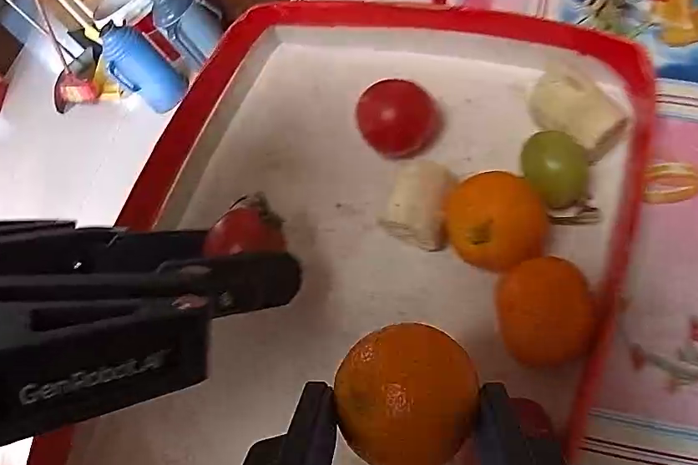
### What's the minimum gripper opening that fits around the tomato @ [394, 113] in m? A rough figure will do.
For the tomato @ [394, 113], the width is 0.03 m.

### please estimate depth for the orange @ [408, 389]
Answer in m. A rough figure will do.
The camera's distance to the orange @ [408, 389] comes out to 0.11 m.

